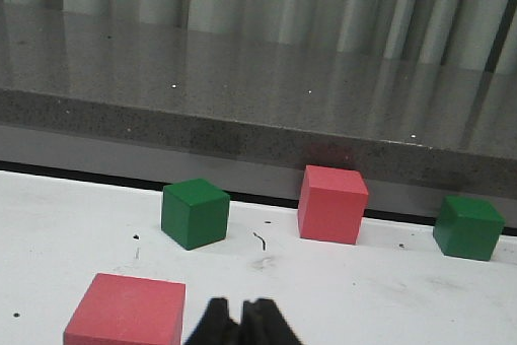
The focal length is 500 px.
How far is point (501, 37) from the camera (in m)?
1.08
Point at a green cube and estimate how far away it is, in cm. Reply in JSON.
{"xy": [196, 205], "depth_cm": 45.6}
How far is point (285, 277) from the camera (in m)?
0.46
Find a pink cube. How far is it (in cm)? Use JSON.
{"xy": [333, 203], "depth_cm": 50.2}
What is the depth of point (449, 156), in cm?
54.8
